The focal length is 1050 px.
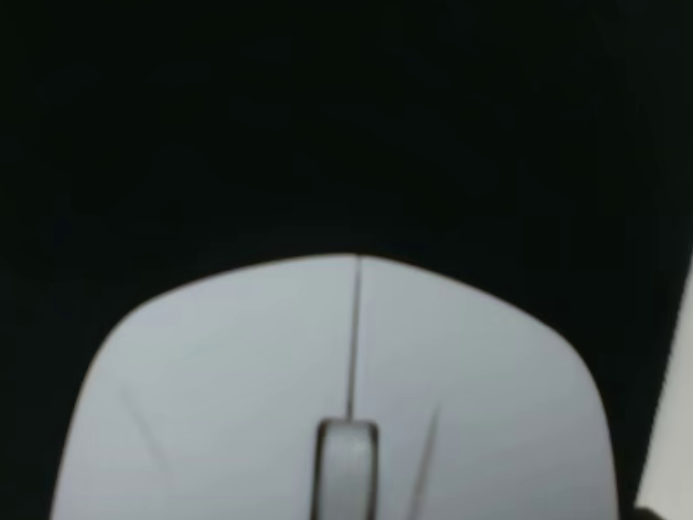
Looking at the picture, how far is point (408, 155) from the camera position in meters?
0.25

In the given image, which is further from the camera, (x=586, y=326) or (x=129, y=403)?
(x=586, y=326)

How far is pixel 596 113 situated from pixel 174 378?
172mm

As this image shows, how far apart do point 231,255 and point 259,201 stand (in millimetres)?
14

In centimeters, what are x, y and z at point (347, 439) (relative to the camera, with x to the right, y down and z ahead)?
(0.0, 1.9, 11.4)

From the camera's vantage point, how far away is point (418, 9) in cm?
25.5

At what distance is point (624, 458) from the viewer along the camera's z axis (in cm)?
26.5

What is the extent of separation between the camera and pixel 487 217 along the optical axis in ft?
0.85

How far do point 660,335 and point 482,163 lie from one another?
0.06 metres

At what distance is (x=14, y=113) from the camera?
244 mm

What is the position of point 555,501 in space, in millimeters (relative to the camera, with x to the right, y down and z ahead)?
(23, 27, 117)

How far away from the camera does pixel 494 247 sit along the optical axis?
25.8 cm

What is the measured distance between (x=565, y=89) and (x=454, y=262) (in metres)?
0.05

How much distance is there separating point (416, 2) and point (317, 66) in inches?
1.11

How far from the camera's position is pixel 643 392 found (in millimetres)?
265

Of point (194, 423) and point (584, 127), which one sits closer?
point (194, 423)

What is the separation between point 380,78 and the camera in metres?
0.25

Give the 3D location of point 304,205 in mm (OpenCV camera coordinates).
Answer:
(-10, -13, 251)

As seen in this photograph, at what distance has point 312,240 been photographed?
0.25m

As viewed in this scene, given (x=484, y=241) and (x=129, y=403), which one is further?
(x=484, y=241)
